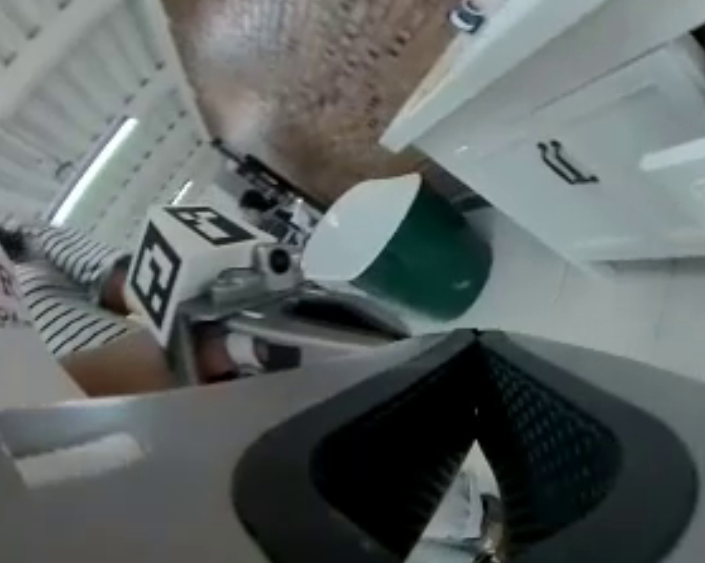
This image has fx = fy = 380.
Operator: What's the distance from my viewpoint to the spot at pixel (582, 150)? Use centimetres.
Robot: 54.4
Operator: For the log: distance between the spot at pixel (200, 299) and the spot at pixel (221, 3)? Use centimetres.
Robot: 230.3
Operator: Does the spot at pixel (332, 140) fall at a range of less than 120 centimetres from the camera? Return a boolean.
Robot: false
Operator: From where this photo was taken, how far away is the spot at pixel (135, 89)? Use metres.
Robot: 4.012
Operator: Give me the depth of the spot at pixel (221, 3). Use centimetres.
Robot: 183.7
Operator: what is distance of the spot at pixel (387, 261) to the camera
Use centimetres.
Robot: 165.2
